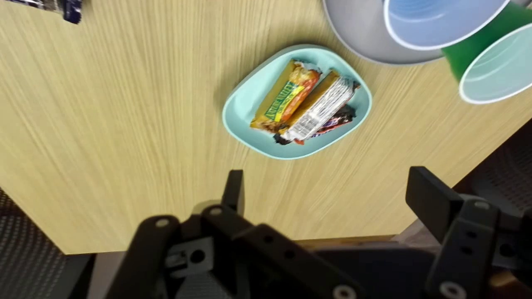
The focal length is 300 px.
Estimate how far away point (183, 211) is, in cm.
64.5
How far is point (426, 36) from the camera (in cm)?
26.2
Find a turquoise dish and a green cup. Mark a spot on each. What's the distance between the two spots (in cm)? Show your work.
Turquoise dish: at (246, 96), depth ≈ 41.7 cm
Green cup: at (497, 67), depth ≈ 31.5 cm
Difference in the image plane ≈ 26.8 cm
Depth difference = 41.7 - 31.5 = 10.2 cm
Distance = √(difference in the image plane² + depth difference²) = √(26.8² + 10.2²) = 28.7 cm
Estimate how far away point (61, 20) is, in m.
0.31
